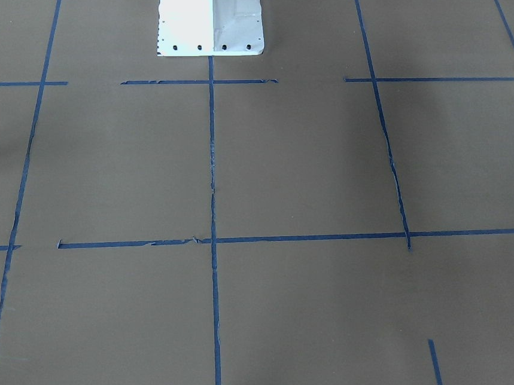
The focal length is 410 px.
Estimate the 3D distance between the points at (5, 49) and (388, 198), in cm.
97.0
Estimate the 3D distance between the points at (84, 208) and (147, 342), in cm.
29.9
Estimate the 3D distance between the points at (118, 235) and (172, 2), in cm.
60.0
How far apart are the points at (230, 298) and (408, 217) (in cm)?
41.5
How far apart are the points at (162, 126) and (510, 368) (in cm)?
84.2
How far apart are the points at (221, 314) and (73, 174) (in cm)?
43.0
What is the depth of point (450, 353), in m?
0.762
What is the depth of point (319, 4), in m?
1.119
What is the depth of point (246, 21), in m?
1.064
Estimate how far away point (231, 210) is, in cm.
86.1
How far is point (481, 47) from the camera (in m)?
1.076
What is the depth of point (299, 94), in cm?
99.7
